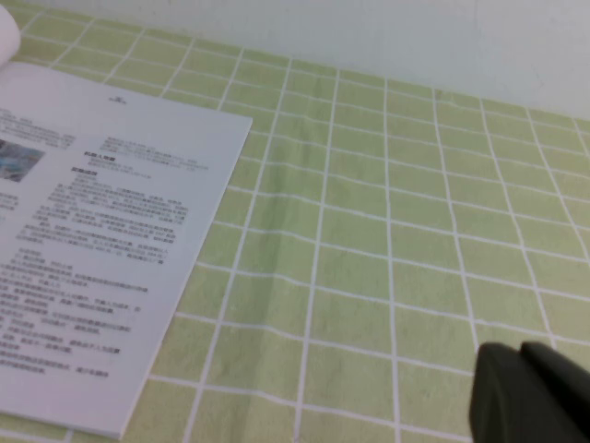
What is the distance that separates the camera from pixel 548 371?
91 mm

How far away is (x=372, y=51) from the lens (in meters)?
0.55

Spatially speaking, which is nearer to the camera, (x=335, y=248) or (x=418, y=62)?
(x=335, y=248)

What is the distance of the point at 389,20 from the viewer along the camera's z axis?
1.746 ft

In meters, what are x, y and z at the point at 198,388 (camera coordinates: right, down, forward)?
(-0.043, 0.072, 0.263)

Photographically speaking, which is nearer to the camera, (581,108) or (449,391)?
(449,391)

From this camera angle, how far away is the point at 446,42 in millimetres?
542

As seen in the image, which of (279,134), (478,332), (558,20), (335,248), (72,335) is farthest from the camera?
(558,20)

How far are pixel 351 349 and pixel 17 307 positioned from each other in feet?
0.56

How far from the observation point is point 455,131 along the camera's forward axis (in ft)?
1.68

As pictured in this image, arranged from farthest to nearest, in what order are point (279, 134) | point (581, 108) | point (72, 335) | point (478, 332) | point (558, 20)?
point (581, 108) → point (558, 20) → point (279, 134) → point (478, 332) → point (72, 335)

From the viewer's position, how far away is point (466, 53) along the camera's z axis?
0.55 metres

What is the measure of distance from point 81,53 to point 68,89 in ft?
0.22

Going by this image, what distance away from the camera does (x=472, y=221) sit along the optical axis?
410mm

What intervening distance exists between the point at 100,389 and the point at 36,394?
2.7 centimetres

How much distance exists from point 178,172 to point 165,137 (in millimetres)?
44

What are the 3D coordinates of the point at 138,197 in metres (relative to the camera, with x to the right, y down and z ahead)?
(-0.098, -0.025, 0.359)

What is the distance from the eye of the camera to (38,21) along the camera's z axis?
20.76 inches

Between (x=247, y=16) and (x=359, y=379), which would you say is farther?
(x=247, y=16)

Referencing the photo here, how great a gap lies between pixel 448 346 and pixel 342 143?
0.686 ft

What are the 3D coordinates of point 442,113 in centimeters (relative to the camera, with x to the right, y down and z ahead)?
(14.7, -11.9, 53.5)

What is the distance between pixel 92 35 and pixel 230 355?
382 millimetres

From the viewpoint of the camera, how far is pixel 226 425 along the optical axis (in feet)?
0.82
